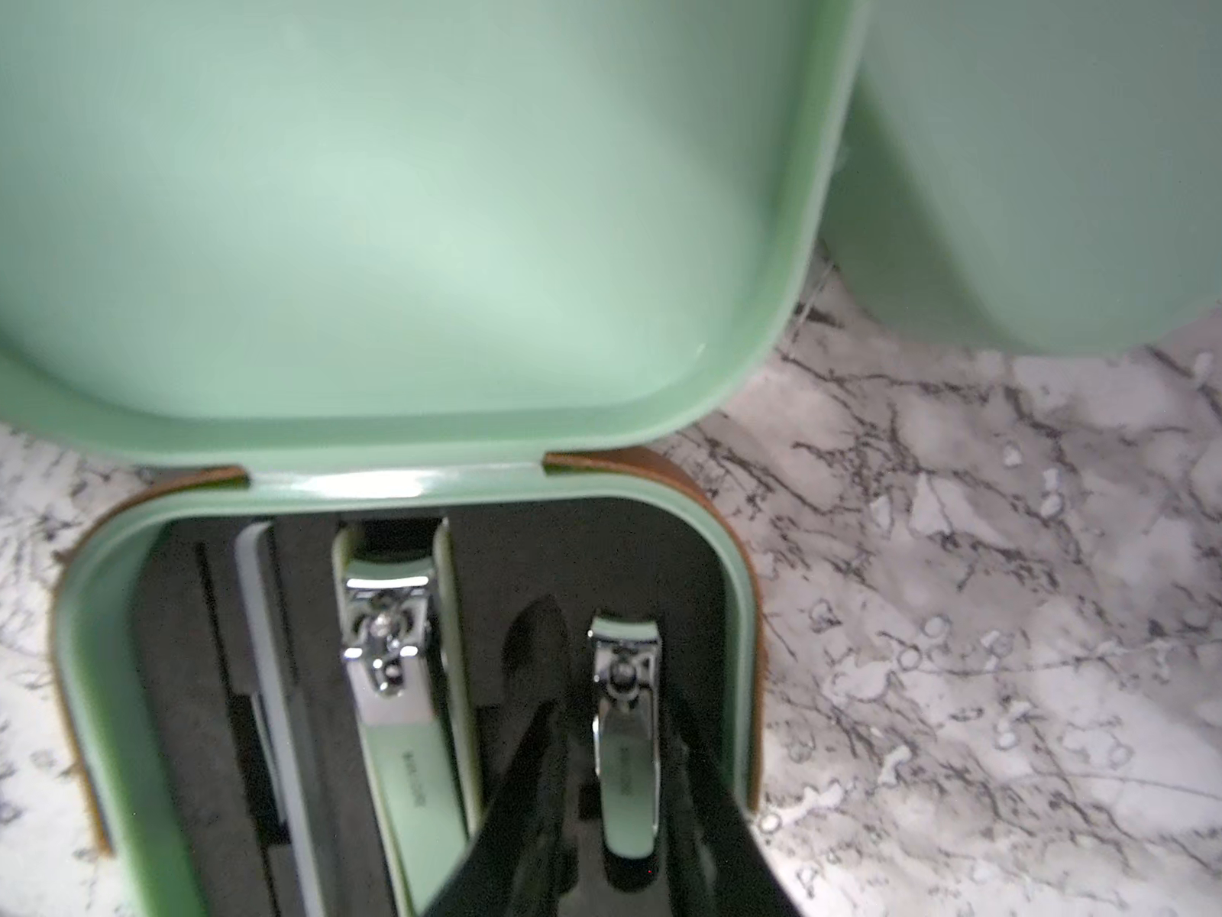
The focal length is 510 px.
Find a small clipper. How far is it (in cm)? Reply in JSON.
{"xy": [624, 763], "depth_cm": 9.7}
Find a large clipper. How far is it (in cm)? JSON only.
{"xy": [402, 715], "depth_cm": 8.8}
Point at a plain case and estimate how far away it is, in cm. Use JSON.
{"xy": [1091, 159], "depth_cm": 6.8}
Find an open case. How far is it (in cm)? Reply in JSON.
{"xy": [101, 635], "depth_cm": 8.0}
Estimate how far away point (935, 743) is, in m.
0.117
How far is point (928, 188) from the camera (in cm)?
6.4
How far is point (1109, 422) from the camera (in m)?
0.103
